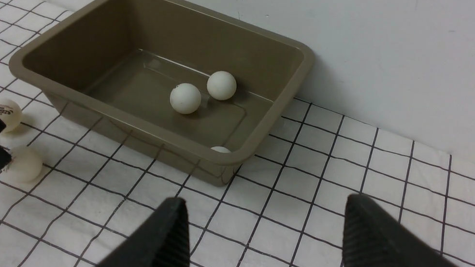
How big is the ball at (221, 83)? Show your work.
True size ≈ 3.9 cm
Edge pixels: (221, 71), (221, 100)
Size in pixels = 100 − 71 = 29 px
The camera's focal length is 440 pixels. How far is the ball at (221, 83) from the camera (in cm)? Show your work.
Depth = focal length × true size ÷ size in pixels = 440 × 3.9 ÷ 29 = 59.2 cm
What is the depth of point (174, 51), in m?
0.644
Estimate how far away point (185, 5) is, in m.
0.588
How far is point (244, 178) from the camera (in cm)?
50.9
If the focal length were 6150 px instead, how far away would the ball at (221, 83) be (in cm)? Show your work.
Depth = focal length × true size ÷ size in pixels = 6150 × 3.9 ÷ 29 = 827.1 cm
